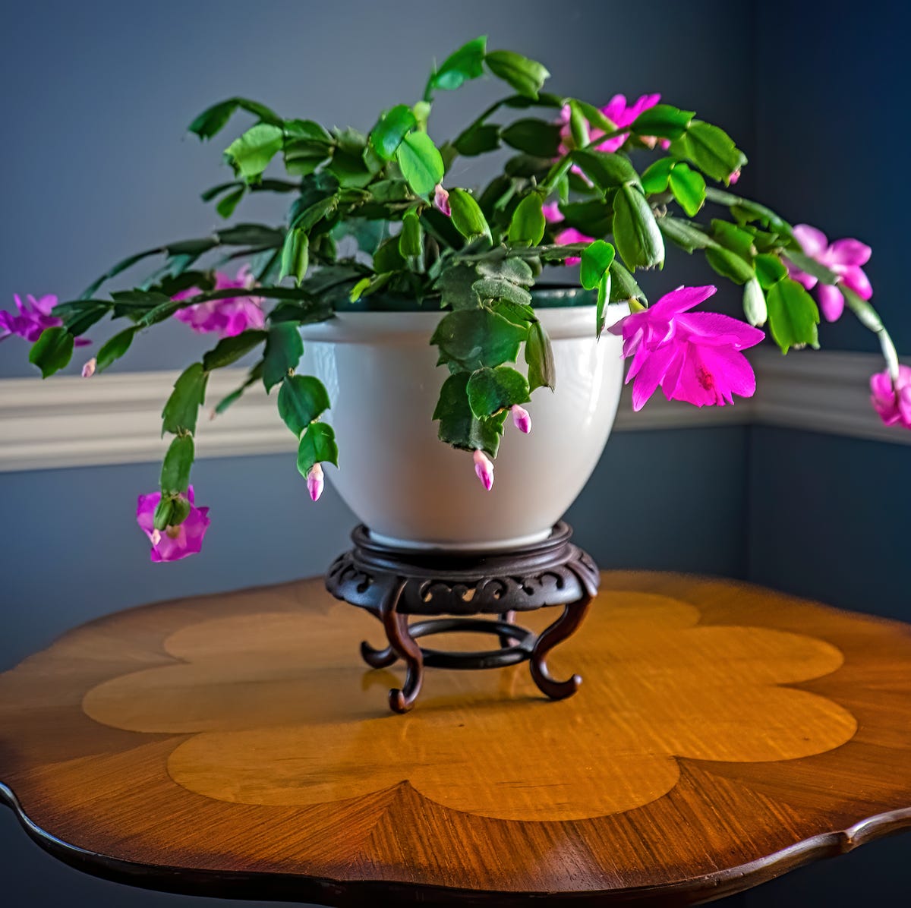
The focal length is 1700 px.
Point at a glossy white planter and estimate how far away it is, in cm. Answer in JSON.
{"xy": [441, 474], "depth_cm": 111.5}
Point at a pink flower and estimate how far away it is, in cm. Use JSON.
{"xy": [688, 351], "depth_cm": 99.8}
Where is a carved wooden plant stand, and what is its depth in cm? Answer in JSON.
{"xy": [465, 602], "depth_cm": 111.7}
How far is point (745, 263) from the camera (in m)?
1.124
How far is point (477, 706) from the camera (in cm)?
117.2
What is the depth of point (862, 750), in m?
1.080
